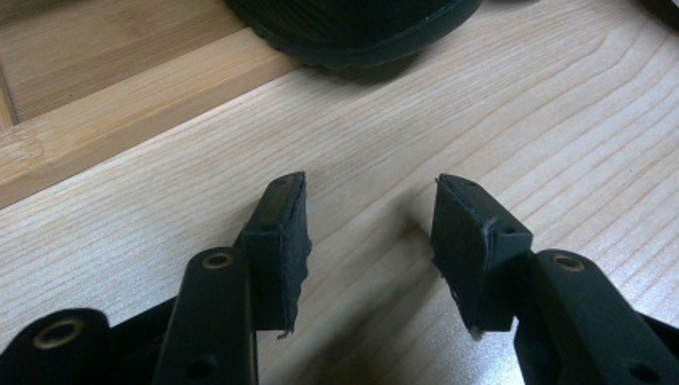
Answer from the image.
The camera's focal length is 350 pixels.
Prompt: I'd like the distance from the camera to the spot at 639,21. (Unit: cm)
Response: 15.5 centimeters from the camera.

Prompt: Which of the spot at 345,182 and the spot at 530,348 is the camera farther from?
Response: The spot at 345,182, I'd say.

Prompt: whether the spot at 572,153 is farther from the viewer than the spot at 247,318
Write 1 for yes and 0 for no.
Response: 1

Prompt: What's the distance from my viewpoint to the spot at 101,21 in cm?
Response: 14.3 centimeters, roughly.

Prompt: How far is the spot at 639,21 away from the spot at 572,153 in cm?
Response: Roughly 8.6 centimeters.

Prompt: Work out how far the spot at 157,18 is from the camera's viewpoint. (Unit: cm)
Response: 14.5 centimeters, roughly.

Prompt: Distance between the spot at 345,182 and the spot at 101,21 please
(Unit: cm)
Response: roughly 12.4 centimeters

